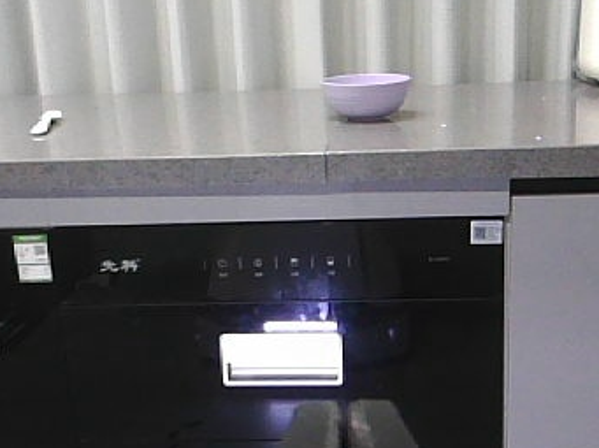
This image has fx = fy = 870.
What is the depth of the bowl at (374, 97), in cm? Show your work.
Physical size ≈ 11.3 cm
Edges: (325, 97), (404, 97)
Size in the image = 404 − 325 = 79 px
Distance = focal length × physical size / size in the image = 870 × 11.3 / 79 = 124.4 cm
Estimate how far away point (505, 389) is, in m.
1.149
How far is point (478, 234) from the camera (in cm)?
108.8
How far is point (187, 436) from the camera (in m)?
1.198
